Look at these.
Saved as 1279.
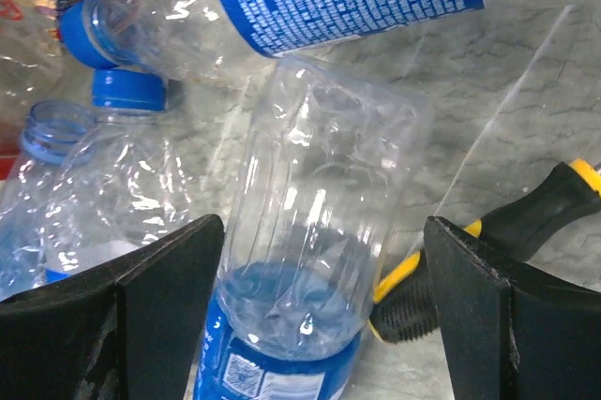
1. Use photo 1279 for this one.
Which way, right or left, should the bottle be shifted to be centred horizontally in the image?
right
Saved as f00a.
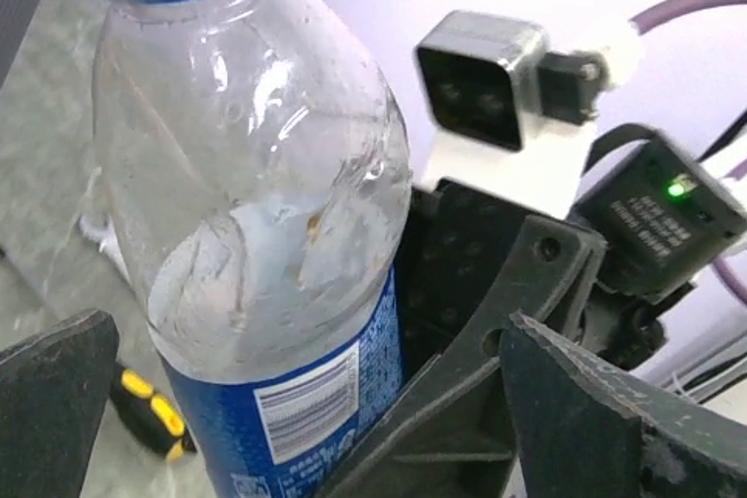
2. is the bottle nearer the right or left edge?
left
